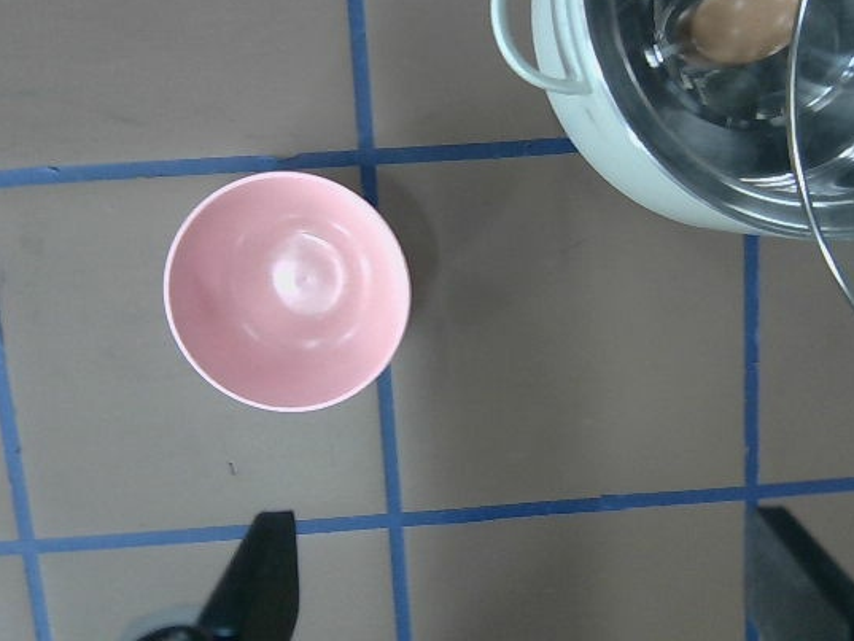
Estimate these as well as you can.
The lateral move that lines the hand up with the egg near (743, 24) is 13.3 cm right.
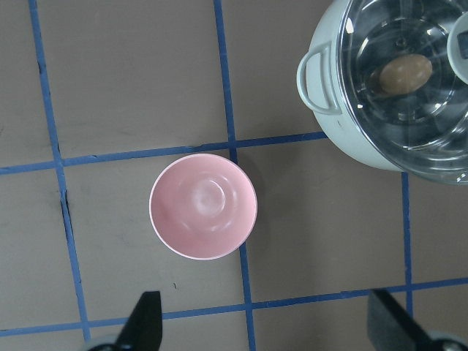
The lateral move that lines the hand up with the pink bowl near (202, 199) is 5.9 cm left.
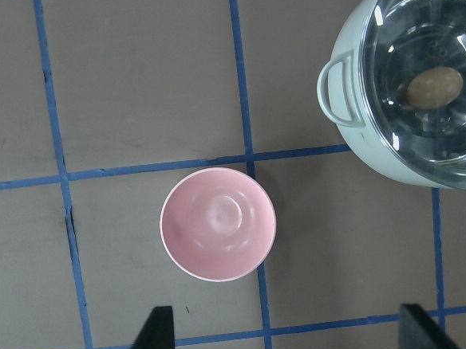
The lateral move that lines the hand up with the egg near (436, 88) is 18.4 cm right.
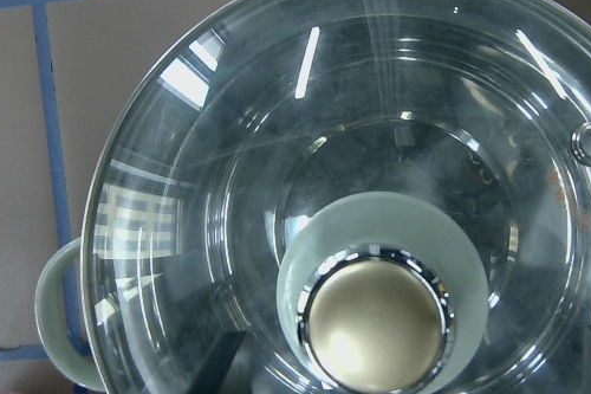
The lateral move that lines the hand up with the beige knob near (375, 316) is 1.1 cm left.
